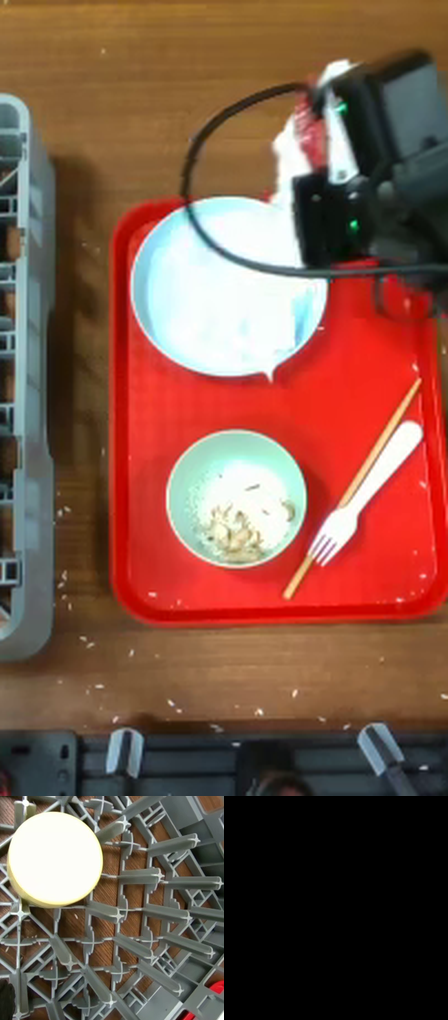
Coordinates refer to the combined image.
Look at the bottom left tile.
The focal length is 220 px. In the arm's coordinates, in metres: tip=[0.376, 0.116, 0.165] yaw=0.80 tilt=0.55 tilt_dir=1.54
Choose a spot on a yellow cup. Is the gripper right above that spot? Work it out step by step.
Yellow cup: at (56, 859)
Where the gripper would land: (58, 930)
Offset right in the image ≈ -0.017 m
Offset up in the image ≈ 0.061 m
Image right, in the arm's axes = (cos(yaw), sin(yaw)) = (cos(0.80), sin(0.80)) = (0.697, 0.717)
Image up, in the arm's axes = (-sin(yaw), cos(yaw)) = (-0.717, 0.697)
Move = offset right × image right + offset up × image up = -0.017 × (0.697, 0.717) + 0.061 × (-0.717, 0.697) = (-0.056, 0.030) m
New position = tip + move = (0.376, 0.116) + (-0.056, 0.030) = (0.320, 0.146) m
Distance to move = √((-0.056)² + 0.030²) = 0.064 m
Lined up (within 0.02 m)? 0.064 ≥ 0.02, so no
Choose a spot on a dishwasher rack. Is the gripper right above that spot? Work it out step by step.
Dishwasher rack: at (176, 912)
Where the gripper would land: (58, 930)
Offset right in the image ≈ 0.106 m
Offset up in the image ≈ 0.022 m
Image right, in the arm's axes = (cos(yaw), sin(yaw)) = (cos(0.80), sin(0.80)) = (0.697, 0.717)
Image up, in the arm's axes = (-sin(yaw), cos(yaw)) = (-0.717, 0.697)
Move = offset right × image right + offset up × image up = 0.106 × (0.697, 0.717) + 0.022 × (-0.717, 0.697) = (0.058, 0.091) m
New position = tip + move = (0.376, 0.116) + (0.058, 0.091) = (0.434, 0.207) m
Distance to move = √(0.058² + 0.091²) = 0.108 m
Lined up (within 0.02 m)? 0.108 ≥ 0.02, so no
